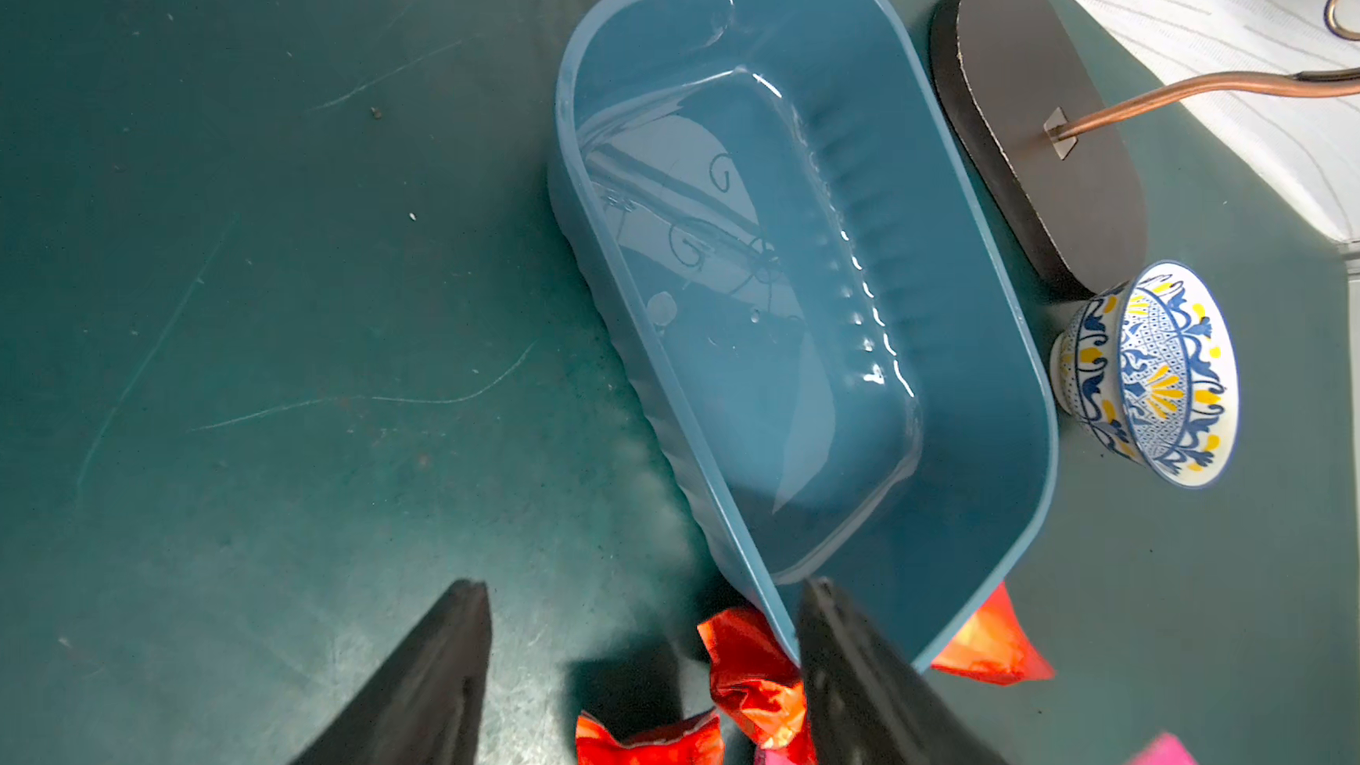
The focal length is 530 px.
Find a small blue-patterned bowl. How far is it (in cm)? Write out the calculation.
Location: (1142, 356)
Endpoints: (1086, 304), (1235, 436)
Apparent span = √((1235 - 1086)² + (436 - 304)²) = 199 px
Actual span ≈ 11.6 cm
Distance = focal length × actual span / apparent span = 530 × 11.6 / 199 = 30.9 cm
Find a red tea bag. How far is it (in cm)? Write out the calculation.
Location: (667, 763)
Endpoints: (577, 758), (723, 755)
Apparent span = √((723 - 577)² + (758 - 755)²) = 146 px
Actual span ≈ 5.1 cm
Distance = focal length × actual span / apparent span = 530 × 5.1 / 146 = 18.5 cm
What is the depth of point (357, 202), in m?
0.189
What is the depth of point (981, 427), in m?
0.244
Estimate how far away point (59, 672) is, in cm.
14.7
